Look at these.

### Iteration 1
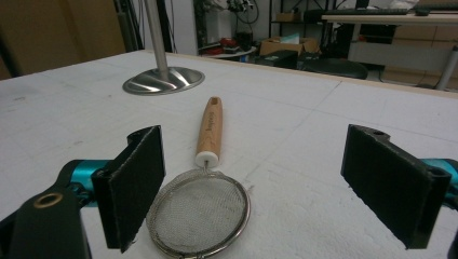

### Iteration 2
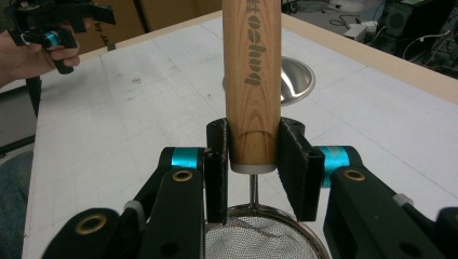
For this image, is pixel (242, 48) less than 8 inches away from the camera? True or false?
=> true
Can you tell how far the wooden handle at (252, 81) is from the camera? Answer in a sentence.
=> The wooden handle at (252, 81) sits about 3.2 inches away.
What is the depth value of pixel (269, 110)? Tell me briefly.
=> Maybe 3.4 inches.
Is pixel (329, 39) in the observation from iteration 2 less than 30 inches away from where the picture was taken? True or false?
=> true
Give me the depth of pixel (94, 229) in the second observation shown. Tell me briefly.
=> Around 1.9 inches.
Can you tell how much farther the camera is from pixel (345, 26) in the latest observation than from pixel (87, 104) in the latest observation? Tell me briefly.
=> Close to 65.8 inches.
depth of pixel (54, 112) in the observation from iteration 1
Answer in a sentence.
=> That's 13.0 inches.
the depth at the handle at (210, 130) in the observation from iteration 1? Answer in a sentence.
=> It's 9.0 inches away.
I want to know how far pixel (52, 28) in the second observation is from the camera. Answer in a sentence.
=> The depth is 11.7 inches.
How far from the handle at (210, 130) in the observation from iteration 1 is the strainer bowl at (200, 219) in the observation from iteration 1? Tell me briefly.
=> Best guess: 3.6 inches.
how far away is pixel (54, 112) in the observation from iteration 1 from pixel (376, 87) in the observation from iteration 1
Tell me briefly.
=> Best guess: 18.6 inches.
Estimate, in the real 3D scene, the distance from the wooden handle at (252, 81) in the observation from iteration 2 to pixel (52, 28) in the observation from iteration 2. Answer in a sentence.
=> It comes to 13.3 inches.
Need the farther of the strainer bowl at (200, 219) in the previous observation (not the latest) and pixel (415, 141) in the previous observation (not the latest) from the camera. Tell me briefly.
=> Pixel (415, 141) in the previous observation (not the latest), I'd say.
